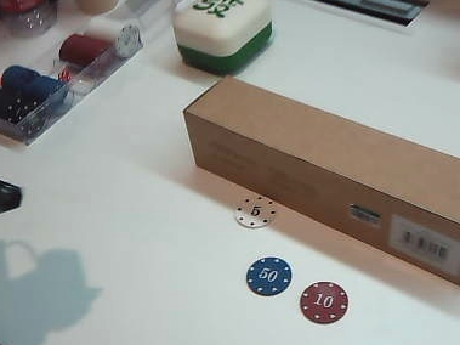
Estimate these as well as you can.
the blue chip located at (x=270, y=275)_width (mm): 37
the red chip located at (x=323, y=299) span across (mm): 38
the red chip located at (x=323, y=299) observed depth (mm): 444
